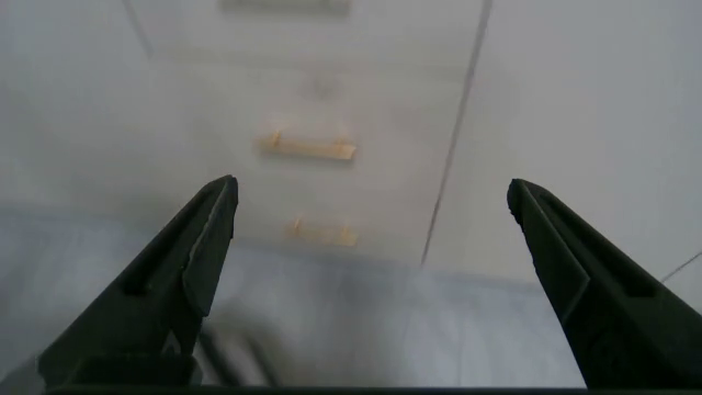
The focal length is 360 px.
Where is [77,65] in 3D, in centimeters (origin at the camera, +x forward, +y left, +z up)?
(44.8, 34.5, 16.7)

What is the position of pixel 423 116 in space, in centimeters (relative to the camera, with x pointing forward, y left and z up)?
(41.4, -8.5, 9.3)

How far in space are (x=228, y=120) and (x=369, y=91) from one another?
19.8cm

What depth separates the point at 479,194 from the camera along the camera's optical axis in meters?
0.50

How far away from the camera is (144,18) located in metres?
0.38

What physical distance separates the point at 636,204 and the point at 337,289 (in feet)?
1.68

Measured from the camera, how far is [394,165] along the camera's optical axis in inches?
19.12

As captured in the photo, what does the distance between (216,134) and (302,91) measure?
0.531 feet

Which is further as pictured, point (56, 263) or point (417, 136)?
point (56, 263)

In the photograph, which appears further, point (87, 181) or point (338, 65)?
point (87, 181)

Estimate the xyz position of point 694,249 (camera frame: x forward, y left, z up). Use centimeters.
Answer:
(51.8, -50.3, -7.7)

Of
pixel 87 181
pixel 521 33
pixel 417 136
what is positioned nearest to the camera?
pixel 521 33

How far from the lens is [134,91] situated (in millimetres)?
466

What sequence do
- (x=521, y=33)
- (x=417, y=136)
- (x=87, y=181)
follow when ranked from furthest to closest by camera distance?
(x=87, y=181)
(x=417, y=136)
(x=521, y=33)

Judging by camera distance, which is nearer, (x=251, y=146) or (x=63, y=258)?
(x=251, y=146)

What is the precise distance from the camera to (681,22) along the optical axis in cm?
29.1

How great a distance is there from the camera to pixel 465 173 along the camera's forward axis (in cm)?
47.5

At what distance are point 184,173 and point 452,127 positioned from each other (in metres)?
0.44

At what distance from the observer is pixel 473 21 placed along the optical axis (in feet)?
1.05

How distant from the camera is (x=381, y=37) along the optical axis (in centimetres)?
34.8

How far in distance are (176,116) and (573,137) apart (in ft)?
1.64

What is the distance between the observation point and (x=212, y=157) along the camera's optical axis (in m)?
0.55

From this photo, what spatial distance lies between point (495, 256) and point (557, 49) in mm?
382
